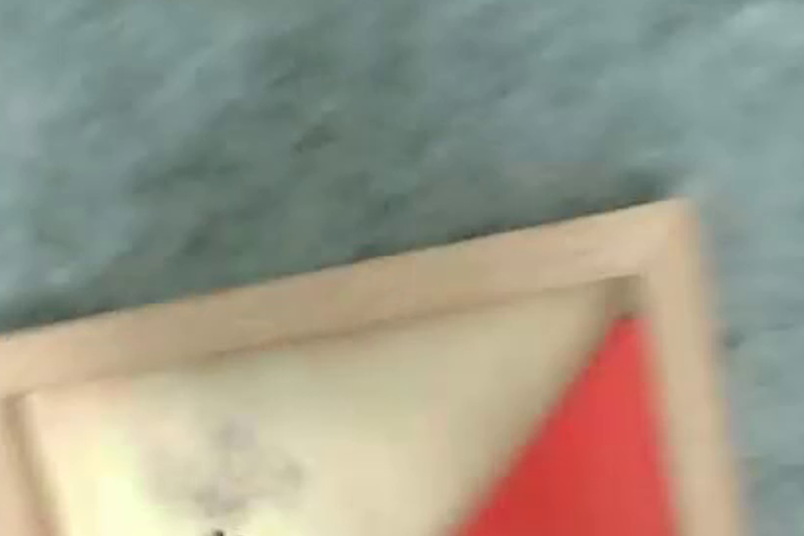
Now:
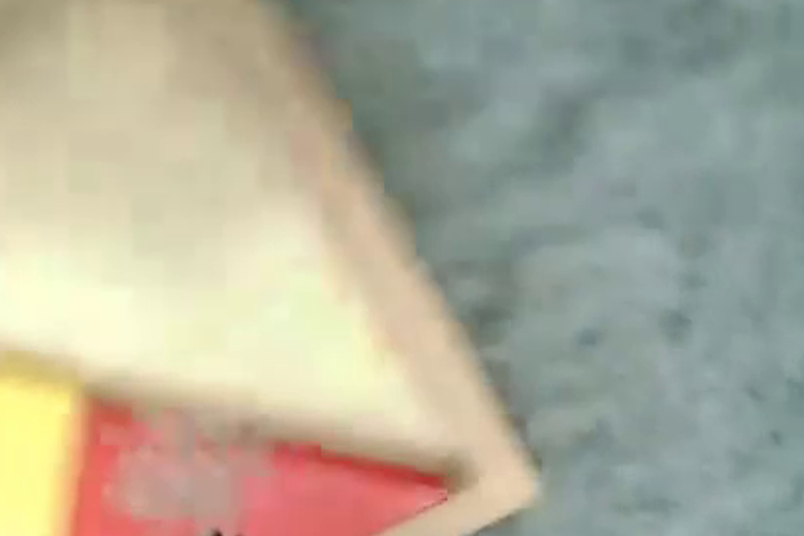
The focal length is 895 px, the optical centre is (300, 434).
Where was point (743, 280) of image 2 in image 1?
out of view
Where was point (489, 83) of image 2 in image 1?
out of view
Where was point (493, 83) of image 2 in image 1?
out of view
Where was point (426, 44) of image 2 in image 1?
out of view
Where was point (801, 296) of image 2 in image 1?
out of view
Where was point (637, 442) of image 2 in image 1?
out of view
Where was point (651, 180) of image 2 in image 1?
out of view
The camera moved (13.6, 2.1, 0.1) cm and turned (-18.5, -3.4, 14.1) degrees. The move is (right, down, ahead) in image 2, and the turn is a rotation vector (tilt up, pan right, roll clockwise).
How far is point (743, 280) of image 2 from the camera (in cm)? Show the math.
Match in image 1: out of view, so can't triangulate
Depth ≈ 15.8 cm
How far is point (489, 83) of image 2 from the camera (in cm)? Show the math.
Match in image 1: out of view, so can't triangulate
Depth ≈ 14.1 cm
